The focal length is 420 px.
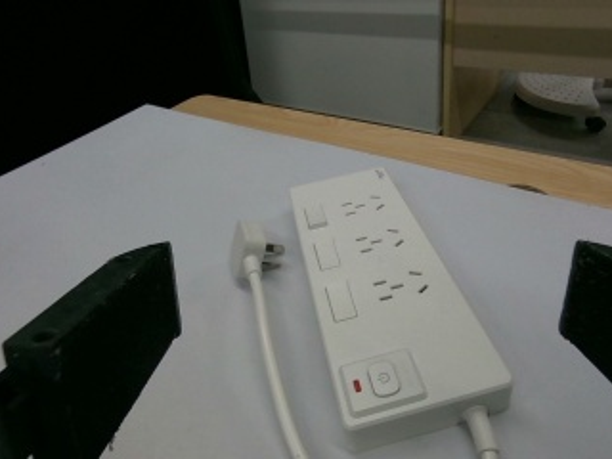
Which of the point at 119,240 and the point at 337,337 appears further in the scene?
the point at 119,240

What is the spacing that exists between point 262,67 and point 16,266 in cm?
170.7

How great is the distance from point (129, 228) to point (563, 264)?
36.3cm

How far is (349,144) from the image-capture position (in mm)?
498

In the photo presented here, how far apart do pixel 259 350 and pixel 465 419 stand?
4.99 inches

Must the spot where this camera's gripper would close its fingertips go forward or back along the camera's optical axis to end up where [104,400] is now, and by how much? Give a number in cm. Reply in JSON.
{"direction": "back", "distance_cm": 4.1}

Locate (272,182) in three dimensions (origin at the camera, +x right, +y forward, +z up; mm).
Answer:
(-33, 417, 47)

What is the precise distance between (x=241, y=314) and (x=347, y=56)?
5.041 ft

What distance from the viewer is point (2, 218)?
1.478 ft

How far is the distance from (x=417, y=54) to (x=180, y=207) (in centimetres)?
130.7

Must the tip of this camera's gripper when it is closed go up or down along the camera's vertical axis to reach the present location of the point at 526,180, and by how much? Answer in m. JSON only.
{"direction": "up", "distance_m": 0.053}

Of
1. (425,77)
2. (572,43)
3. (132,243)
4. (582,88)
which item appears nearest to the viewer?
(132,243)

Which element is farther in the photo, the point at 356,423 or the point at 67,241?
the point at 67,241

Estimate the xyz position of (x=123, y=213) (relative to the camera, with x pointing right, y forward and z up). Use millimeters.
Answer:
(-179, 419, 16)

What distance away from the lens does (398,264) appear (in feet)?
0.870

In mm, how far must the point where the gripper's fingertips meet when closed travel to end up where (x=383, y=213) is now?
202

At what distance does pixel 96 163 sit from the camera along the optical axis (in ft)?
1.714

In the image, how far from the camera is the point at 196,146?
51.1cm

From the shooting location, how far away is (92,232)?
0.402m

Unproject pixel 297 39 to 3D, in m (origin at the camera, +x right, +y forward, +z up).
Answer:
(-0.033, 1.709, 0.782)

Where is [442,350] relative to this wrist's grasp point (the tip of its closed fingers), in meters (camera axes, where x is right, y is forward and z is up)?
(0.055, 0.100, -0.057)

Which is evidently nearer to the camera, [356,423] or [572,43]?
[356,423]

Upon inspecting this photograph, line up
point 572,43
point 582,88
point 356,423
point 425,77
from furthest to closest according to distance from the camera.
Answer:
point 582,88, point 425,77, point 572,43, point 356,423

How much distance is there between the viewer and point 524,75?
1.762 m

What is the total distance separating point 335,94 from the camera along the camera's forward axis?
1757mm

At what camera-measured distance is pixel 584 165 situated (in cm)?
38.8

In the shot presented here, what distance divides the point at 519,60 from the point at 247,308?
1386mm
